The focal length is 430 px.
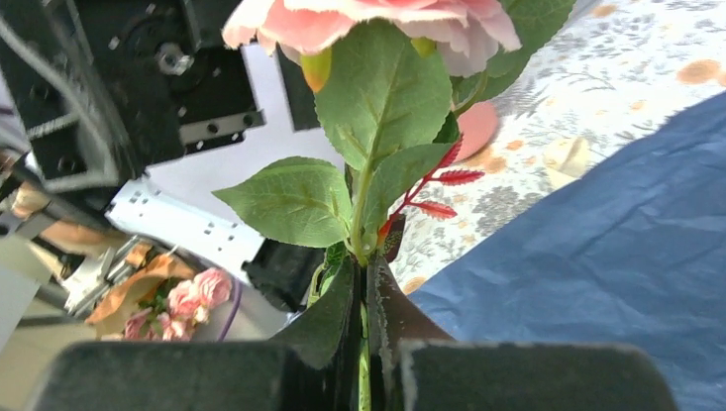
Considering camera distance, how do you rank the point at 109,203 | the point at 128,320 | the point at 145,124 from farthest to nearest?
the point at 128,320
the point at 109,203
the point at 145,124

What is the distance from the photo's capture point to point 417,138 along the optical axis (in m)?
0.115

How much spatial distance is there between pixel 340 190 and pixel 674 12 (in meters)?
0.637

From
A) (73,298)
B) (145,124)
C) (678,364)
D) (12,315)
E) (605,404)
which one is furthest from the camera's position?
(12,315)

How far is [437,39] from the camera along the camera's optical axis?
0.317 feet

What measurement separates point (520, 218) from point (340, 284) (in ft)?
1.310

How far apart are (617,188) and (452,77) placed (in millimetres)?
384

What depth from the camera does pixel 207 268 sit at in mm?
813

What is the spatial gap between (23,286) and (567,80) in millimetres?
2690

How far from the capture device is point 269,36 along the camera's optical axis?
0.096 metres

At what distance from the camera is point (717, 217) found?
1.167 feet

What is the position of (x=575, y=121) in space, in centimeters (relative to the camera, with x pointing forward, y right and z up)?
(53.5, 26.8, 10.6)

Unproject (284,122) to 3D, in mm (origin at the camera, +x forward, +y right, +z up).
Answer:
(741, -135, 143)

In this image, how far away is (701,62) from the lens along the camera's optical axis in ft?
1.557

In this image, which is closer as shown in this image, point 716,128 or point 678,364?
point 678,364

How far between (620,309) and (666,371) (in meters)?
0.060

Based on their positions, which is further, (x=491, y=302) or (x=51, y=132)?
(x=491, y=302)

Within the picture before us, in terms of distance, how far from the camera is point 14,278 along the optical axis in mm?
2193

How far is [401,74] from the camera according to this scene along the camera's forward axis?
107 millimetres

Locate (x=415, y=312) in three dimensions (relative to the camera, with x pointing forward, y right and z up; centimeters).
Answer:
(9.2, 1.1, -2.3)

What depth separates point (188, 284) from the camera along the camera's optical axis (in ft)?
2.500

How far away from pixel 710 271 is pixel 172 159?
0.400 m

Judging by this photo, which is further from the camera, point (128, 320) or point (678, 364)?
point (128, 320)
